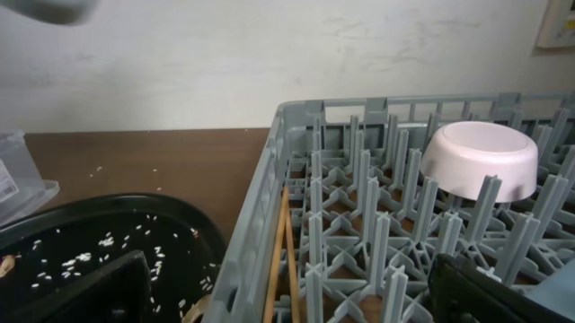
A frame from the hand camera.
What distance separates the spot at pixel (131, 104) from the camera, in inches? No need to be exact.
About 26 in.
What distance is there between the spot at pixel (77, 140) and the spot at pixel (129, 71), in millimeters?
212 mm or so.
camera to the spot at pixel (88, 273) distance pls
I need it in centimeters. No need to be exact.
The depth is 32 cm.
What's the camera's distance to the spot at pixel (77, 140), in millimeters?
Estimated at 670 mm.
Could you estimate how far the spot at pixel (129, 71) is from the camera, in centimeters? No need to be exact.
Approximately 62 cm.
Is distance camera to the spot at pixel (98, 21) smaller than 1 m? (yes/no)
Yes.
